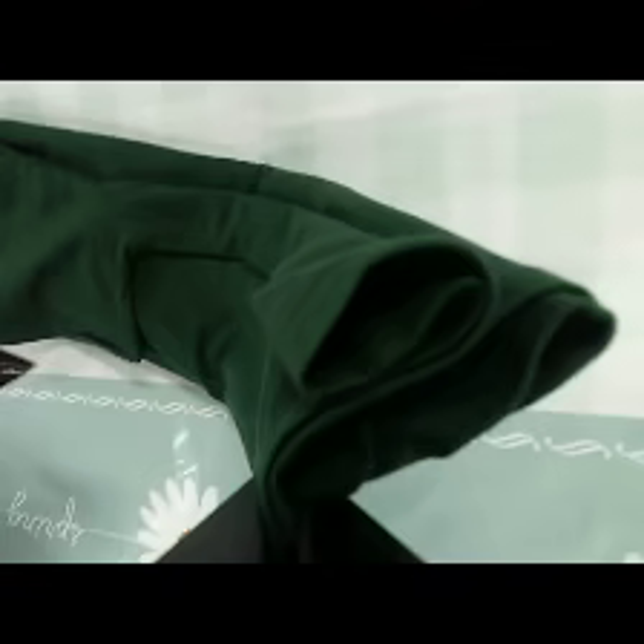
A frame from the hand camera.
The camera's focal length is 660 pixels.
Input: How much distance separates the camera from the surface at (90, 199) (inches)? A rough figure will do. Answer in JSON.
Output: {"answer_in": 18}
Input: Of the surface at (150, 467) and the surface at (136, 225), which has the smaller depth? Answer in JSON.
Output: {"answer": "surface at (136, 225)"}
Input: Which one's nearer, the surface at (585, 231) or the surface at (219, 481)? Answer in JSON.
Output: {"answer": "surface at (585, 231)"}
Input: Give the depth of the surface at (61, 162) relative to the camera. In inches, please. A rough figure will do. Answer in JSON.
Output: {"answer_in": 20}
Input: I'd like the distance from the camera to the surface at (409, 214). In inches, please. A rough figure will do. Answer in JSON.
Output: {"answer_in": 15}
Input: Between the surface at (150, 467) and the surface at (61, 162), how far is it (inches)? A rough figure will do. Answer in JSON.
Output: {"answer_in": 10}
